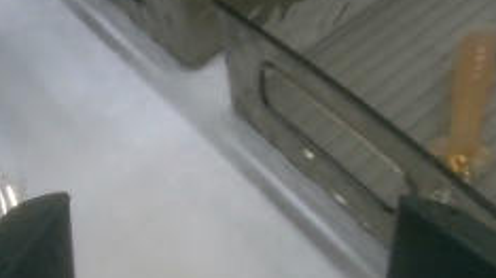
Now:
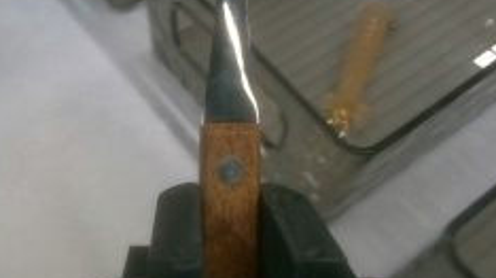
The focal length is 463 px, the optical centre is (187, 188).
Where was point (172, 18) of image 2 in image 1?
[260, 78]
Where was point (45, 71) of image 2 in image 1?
[123, 140]
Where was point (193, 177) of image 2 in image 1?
[299, 243]
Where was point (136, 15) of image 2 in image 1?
[210, 72]
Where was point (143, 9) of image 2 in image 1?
[218, 66]
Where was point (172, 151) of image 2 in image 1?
[269, 218]
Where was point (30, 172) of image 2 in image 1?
[119, 252]
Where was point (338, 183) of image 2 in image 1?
hidden
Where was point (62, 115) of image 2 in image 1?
[145, 187]
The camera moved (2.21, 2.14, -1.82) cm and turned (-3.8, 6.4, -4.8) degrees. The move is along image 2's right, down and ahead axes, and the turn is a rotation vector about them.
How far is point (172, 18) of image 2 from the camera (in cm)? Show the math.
In image 1: (260, 78)
Lens distortion: small
Without the rotation = (260, 78) rotated by (3.8, -6.4, 4.8) degrees = (219, 51)
Shift in x = 219 - 172 = 47 px
Pixels from centre = 219 - 187 = 32 px
Depth = (focal length × move right - pixels from centre × move ahead) / shift = (463 × 2.21 - 32 × (-1.82)) / 47 = (1023.23 - (-58.24)) / 47 = 1081.47 / 47 = 23.0 cm
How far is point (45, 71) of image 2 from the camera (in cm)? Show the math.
In image 1: (123, 140)
Lens distortion: small
Without the rotation = (123, 140) rotated by (3.8, -6.4, 4.8) degrees = (74, 100)
Shift in x = 74 - 45 = 29 px
Pixels from centre = 74 - 187 = -113 px
Depth = (focal length × move right - pixels from centre × move ahead) / shift = (463 × 2.21 - (-113) × (-1.82)) / 29 = (1023.23 - 205.66) / 29 = 817.57 / 29 = 28.2 cm
